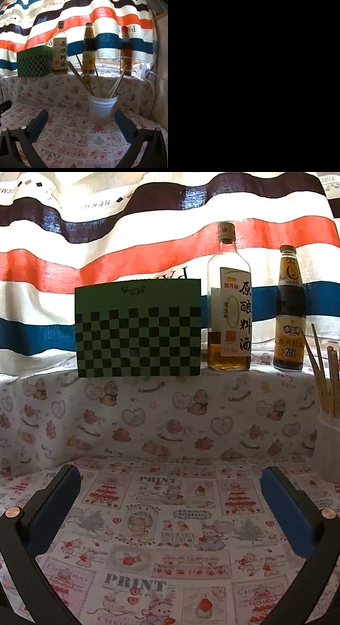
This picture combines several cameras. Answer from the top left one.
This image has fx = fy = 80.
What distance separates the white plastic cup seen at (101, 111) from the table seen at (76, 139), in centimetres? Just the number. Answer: 10.9
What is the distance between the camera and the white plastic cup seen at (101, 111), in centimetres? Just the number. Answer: 21.9
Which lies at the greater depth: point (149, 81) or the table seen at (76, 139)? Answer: point (149, 81)
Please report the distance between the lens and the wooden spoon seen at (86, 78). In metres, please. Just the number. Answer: 0.234
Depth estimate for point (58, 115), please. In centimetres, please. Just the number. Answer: 27.7
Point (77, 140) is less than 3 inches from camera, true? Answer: no
